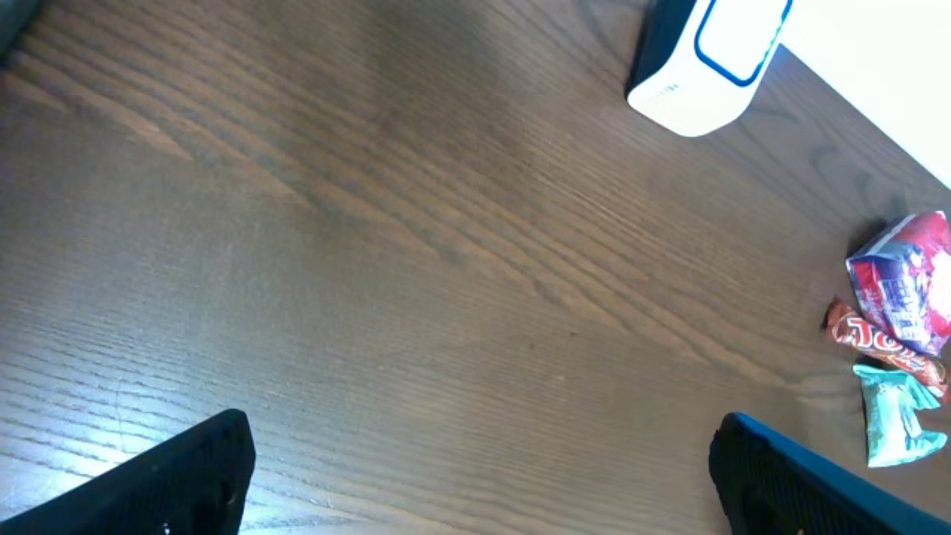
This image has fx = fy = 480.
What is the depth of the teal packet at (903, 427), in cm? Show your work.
Real size: about 10.2 cm
Endpoints: (895, 370), (909, 461)
Size in pixels = sqrt((909 - 895)^2 + (461 - 370)^2) = 92 px
Distance = focal length * real size / size in pixels = 480 * 10.2 / 92 = 53.2 cm
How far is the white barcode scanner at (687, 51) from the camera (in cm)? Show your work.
Real size: about 9.5 cm
Endpoints: (645, 37), (761, 76)
Size in pixels = sqrt((761 - 645)^2 + (76 - 37)^2) = 122 px
Distance = focal length * real size / size in pixels = 480 * 9.5 / 122 = 37.4 cm
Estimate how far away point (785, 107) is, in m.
0.498
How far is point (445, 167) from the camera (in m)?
0.339
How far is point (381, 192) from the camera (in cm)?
32.0
